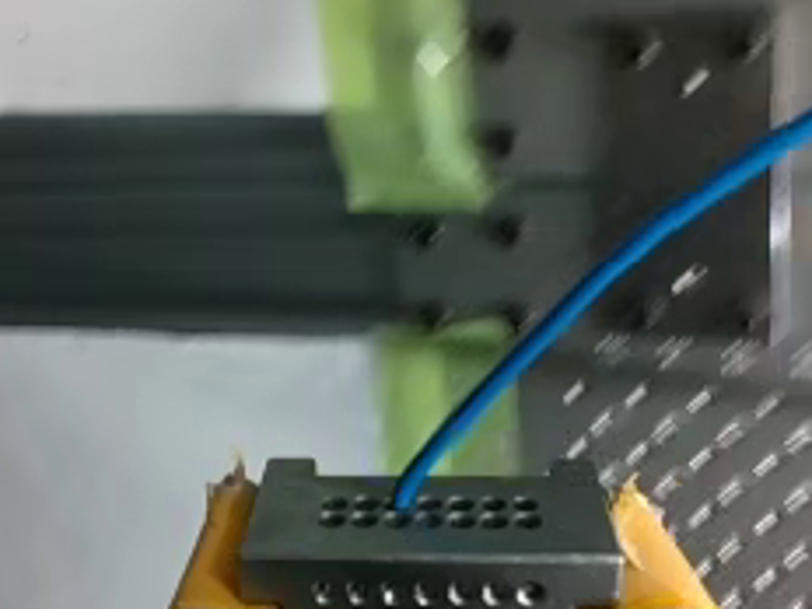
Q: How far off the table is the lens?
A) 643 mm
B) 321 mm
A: B
